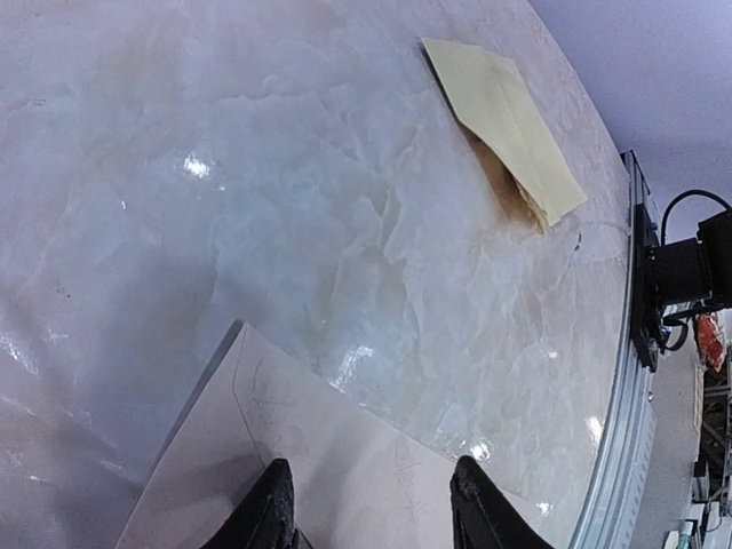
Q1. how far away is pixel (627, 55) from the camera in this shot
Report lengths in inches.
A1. Roughly 14 inches from the viewpoint.

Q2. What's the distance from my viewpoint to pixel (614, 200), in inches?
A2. It's roughly 13 inches from the lens.

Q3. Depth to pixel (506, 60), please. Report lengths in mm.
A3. Pixel (506, 60) sits about 243 millimetres away.

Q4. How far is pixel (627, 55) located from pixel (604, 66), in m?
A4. ~0.03 metres

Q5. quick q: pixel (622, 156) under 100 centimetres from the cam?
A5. Yes.

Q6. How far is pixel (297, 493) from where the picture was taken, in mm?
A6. Approximately 98 millimetres.

